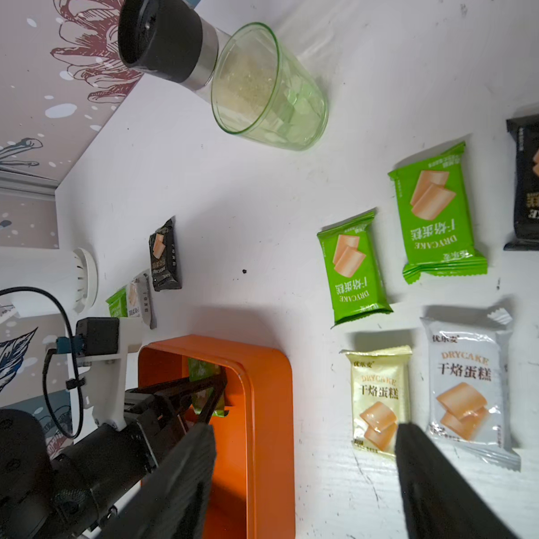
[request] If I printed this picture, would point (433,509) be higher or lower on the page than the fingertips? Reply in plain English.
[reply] Point (433,509) is lower in the picture.
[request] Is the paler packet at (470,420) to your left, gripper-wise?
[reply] Nope
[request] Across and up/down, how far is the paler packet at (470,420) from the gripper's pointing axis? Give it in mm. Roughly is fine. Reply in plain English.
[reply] To line the gripper up with the paler packet at (470,420) in its own frame, it should move 106 millimetres to the right and 78 millimetres down.
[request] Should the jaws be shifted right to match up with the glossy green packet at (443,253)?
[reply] Yep
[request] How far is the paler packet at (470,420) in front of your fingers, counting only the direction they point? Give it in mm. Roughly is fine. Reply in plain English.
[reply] Depth-wise, along the approach, the paler packet at (470,420) lies in front of the fingers by 69 millimetres.
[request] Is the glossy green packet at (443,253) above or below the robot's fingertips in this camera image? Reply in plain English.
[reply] The glossy green packet at (443,253) appears above the robot's fingertips in the camera image.
